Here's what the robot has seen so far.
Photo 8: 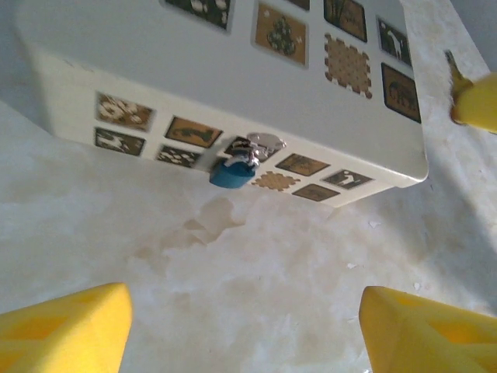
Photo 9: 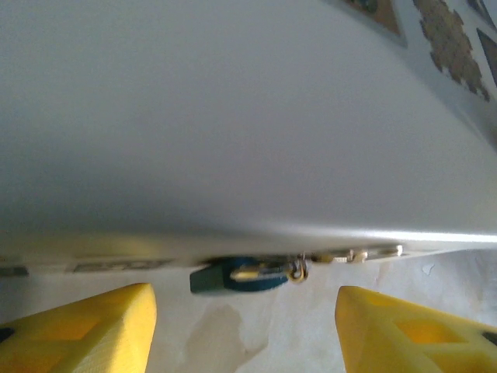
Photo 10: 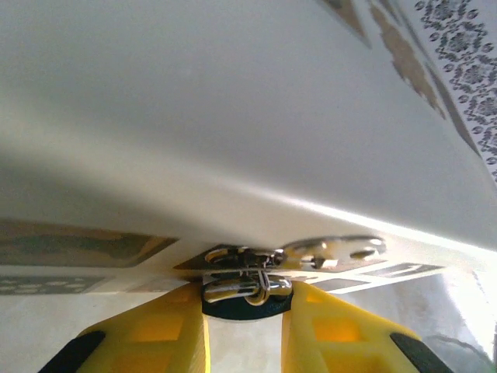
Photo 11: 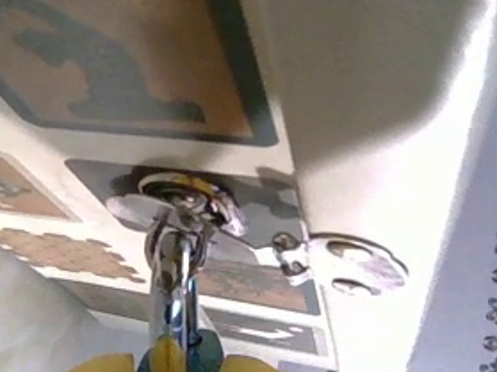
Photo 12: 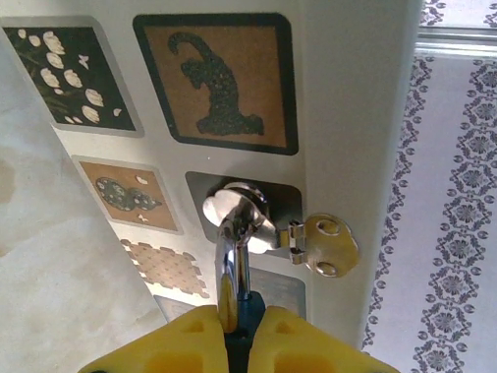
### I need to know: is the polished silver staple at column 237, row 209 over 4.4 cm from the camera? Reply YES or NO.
YES

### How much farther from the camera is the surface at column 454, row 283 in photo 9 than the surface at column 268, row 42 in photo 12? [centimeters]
15.0 cm

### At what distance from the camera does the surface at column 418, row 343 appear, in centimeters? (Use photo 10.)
6.0 cm

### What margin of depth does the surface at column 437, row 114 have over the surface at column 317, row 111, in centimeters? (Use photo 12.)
62.5 cm

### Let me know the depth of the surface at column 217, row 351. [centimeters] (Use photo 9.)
11.3 cm

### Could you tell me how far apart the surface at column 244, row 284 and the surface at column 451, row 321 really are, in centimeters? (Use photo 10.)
33.2 cm

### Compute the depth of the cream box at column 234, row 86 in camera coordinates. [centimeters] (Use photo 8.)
15.3 cm

